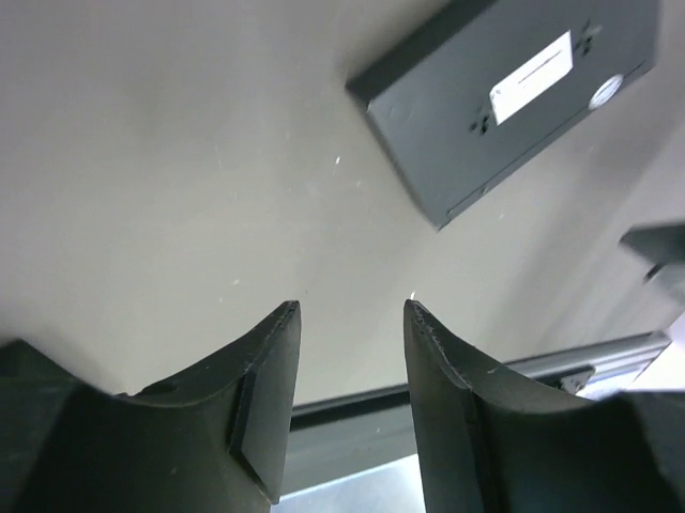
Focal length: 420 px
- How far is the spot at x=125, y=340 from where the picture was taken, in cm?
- 24.1 centimeters
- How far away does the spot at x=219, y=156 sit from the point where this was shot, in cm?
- 19.7 centimeters
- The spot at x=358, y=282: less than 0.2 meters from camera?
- no
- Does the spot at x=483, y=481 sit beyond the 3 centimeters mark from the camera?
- yes
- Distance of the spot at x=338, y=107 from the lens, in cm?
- 20.6 centimeters
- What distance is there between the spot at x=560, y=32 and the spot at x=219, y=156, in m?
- 0.175 meters
